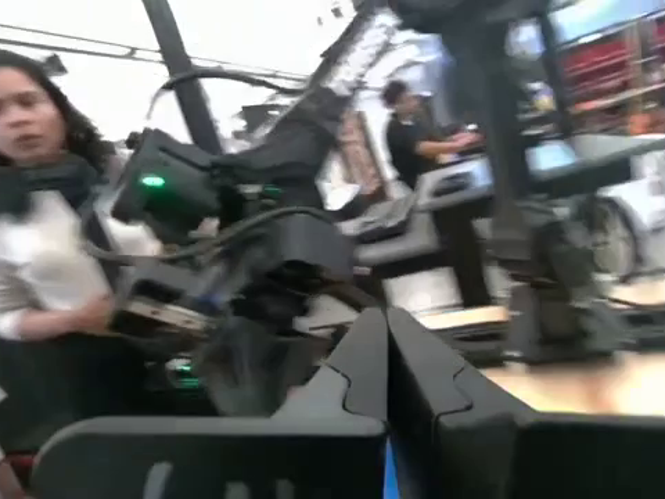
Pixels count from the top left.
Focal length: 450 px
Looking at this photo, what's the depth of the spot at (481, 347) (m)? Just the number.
0.543
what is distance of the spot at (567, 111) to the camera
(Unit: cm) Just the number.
125.0
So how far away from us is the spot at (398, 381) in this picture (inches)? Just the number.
3.2
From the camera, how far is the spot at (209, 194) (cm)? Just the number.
33.7
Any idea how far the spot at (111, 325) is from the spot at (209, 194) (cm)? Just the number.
11.8
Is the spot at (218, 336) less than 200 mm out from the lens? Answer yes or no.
No
